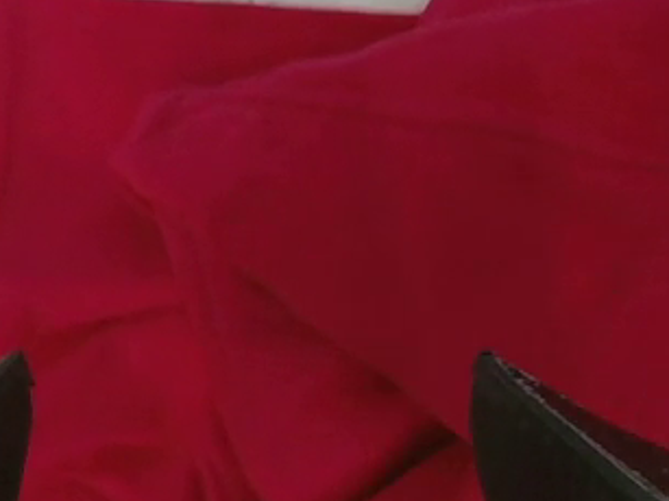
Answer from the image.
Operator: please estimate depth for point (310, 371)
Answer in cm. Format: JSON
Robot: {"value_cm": 20}
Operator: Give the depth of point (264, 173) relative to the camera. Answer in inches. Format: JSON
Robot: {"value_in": 8}
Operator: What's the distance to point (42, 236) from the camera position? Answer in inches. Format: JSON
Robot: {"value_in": 9}
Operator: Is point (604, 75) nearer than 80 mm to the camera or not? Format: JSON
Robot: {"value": false}
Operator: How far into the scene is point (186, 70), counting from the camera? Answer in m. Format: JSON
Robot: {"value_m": 0.23}
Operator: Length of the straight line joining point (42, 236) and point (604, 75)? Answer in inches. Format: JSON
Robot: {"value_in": 6}
